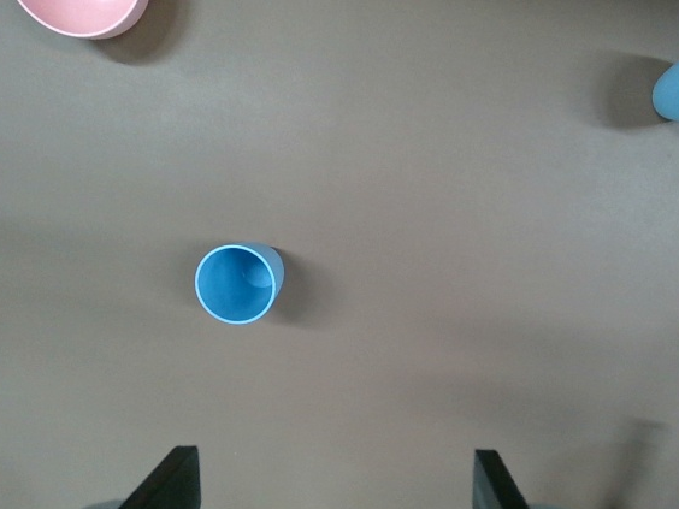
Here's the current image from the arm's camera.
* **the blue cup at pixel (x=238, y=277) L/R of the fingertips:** left
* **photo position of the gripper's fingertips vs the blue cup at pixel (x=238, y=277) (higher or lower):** lower
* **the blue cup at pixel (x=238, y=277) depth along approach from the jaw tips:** 37.7 cm
